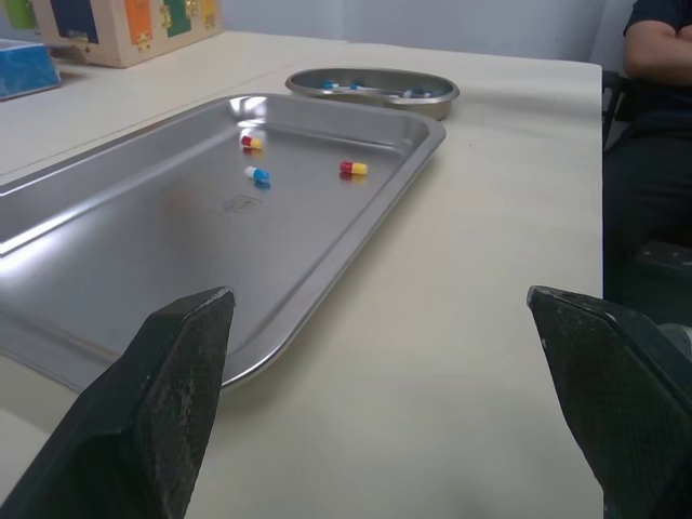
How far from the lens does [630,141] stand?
95.4 centimetres

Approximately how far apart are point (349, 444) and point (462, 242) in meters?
0.140

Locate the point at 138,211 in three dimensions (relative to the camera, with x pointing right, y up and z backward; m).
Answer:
(-0.132, 0.031, -0.268)

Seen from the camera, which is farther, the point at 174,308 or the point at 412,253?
the point at 412,253

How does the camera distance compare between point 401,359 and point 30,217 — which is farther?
point 30,217

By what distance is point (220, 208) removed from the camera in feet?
0.897

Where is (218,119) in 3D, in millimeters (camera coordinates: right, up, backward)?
(-113, 123, -372)

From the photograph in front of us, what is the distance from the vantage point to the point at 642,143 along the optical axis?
916 mm

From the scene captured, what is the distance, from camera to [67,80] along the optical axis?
52.3cm

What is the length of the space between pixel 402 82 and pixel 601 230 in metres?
0.292

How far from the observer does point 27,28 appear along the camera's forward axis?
0.586m

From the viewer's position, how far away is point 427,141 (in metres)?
0.300

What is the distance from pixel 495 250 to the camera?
0.787ft

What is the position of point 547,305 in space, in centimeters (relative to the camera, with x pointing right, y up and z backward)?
(4.5, -1.0, -9.5)

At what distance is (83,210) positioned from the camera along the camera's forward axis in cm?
26.6

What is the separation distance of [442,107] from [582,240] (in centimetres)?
20.5

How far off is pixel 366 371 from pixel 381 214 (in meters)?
0.084

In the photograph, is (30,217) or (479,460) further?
(30,217)

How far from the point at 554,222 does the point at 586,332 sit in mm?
207

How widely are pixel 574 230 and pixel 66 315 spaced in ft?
0.907

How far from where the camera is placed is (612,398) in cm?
7.2

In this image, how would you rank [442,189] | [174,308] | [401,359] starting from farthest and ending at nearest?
1. [442,189]
2. [401,359]
3. [174,308]

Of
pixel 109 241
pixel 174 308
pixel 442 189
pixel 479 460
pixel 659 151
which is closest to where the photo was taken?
pixel 174 308
